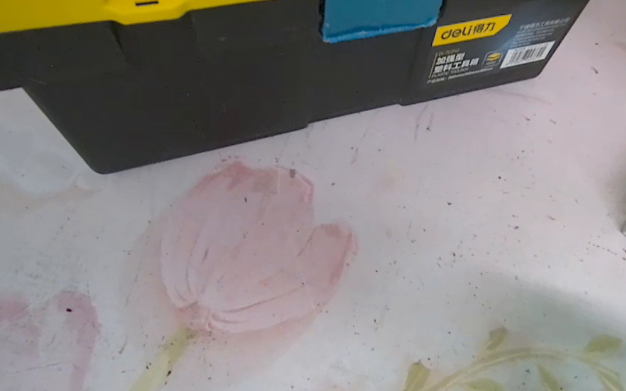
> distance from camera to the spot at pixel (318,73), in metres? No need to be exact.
approx. 0.29 metres
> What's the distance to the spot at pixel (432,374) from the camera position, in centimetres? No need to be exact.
approx. 27 centimetres
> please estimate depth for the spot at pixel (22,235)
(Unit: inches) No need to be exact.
approx. 12 inches
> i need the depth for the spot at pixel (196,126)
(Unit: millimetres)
approx. 301 millimetres
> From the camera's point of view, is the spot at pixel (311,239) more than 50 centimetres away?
no
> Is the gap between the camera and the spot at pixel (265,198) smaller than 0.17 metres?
no
